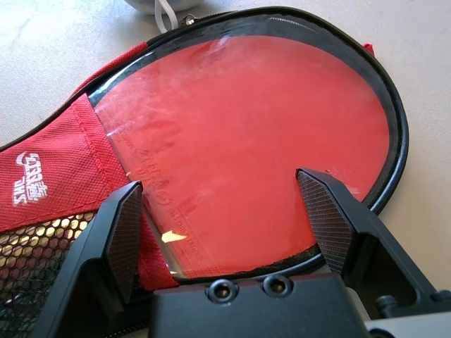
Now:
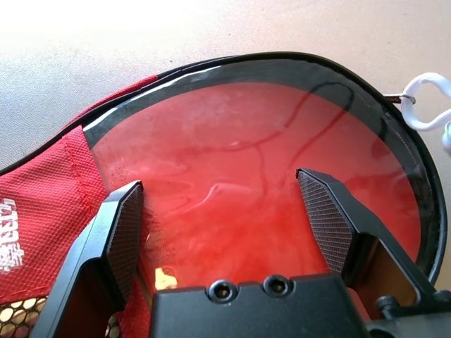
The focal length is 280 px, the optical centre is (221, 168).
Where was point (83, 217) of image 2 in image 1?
[90, 159]
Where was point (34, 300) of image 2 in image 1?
[58, 220]
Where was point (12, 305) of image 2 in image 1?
[43, 224]
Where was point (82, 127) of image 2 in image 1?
[86, 94]
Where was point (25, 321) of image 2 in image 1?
[54, 235]
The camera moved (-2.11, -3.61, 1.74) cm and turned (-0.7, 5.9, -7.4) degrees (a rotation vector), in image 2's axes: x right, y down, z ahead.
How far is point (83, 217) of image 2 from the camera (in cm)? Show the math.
In image 1: (90, 159)
Lens distortion: small
With the camera's turn undone = (90, 159) rotated by (0.7, -5.9, 7.4) degrees = (56, 135)
Disparity in y = 135 - 217 = -82 px
Pixels from centre = 135 - 168 = -33 px
Depth = (focal length * move down - pixels from centre * move ahead) / disparity = (280 * (-3.61) - (-33) * 1.74) / (-82) = (-1010.8 - (-57.42)) / (-82) = -953.38 / (-82) = 11.6 cm
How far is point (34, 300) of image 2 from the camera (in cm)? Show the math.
In image 1: (58, 220)
Lens distortion: small
With the camera's turn undone = (58, 220) rotated by (0.7, -5.9, 7.4) degrees = (12, 195)
Disparity in y = 195 - 300 = -105 px
Pixels from centre = 195 - 168 = 27 px
Depth = (focal length * move down - pixels from centre * move ahead) / disparity = (280 * (-3.61) - 27 * 1.74) / (-105) = (-1010.8 - 46.98) / (-105) = -1057.78 / (-105) = 10.1 cm
